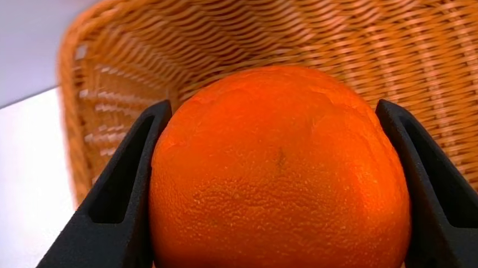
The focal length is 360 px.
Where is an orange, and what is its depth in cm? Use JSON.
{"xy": [280, 199], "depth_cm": 7.3}
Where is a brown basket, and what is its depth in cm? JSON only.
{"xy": [438, 14], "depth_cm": 23.2}
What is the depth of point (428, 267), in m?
0.080
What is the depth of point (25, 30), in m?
0.232
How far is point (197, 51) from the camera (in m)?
0.261
